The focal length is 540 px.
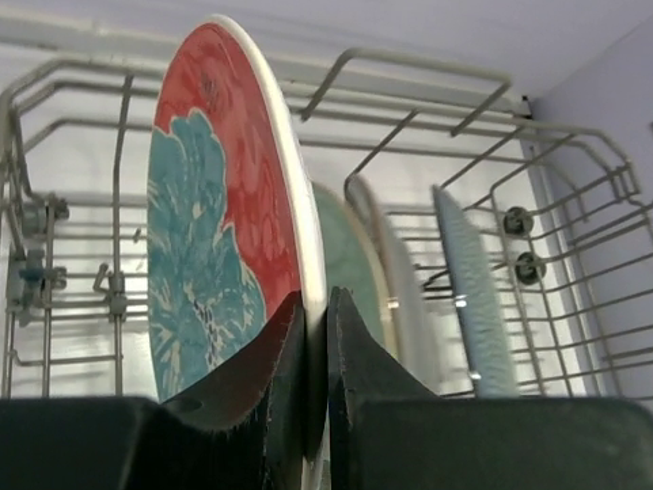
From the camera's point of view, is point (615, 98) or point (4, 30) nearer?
point (4, 30)

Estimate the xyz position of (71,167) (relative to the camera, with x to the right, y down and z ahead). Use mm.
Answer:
(-199, -60, 419)

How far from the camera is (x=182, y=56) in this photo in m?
0.20

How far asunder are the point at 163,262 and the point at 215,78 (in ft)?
0.34

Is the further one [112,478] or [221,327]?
[221,327]

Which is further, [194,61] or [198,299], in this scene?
[198,299]

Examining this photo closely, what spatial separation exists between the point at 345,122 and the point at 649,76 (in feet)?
1.10

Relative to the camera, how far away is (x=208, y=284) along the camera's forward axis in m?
0.21

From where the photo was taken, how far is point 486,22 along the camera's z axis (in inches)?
20.86

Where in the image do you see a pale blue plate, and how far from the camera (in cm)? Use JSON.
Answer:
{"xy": [473, 289], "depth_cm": 29.5}

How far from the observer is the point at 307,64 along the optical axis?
1.768 feet

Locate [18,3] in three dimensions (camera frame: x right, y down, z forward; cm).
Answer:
(-24.8, -19.4, 42.8)

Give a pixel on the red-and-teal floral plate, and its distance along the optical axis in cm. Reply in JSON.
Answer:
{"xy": [221, 215], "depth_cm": 19.3}

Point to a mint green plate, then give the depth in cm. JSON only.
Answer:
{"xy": [359, 258], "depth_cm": 24.9}

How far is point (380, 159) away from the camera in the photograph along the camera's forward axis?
21.57 inches

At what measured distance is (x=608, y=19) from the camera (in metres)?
0.55

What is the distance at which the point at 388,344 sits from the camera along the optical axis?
23.2 cm

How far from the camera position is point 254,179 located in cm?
16.2

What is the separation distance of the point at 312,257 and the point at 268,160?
0.119ft

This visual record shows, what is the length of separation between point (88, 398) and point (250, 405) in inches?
1.59
